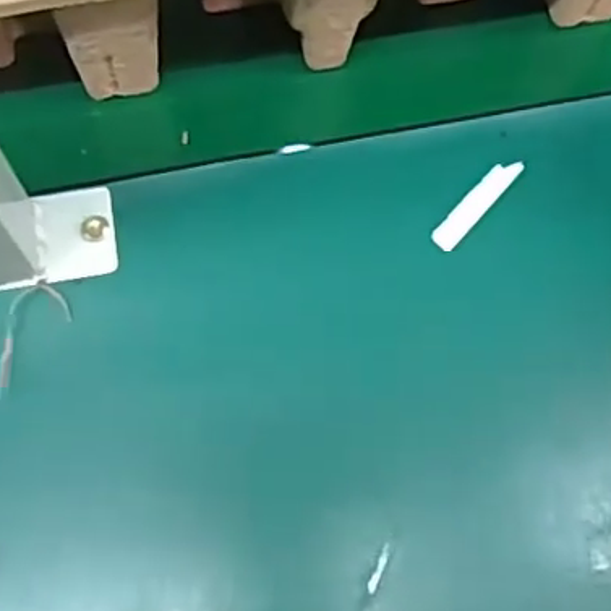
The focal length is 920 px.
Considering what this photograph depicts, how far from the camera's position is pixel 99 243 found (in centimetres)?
39.2

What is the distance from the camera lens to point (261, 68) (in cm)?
44.3

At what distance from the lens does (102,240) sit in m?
0.39

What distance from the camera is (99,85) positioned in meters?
0.40

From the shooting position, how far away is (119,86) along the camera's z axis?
1.326 feet
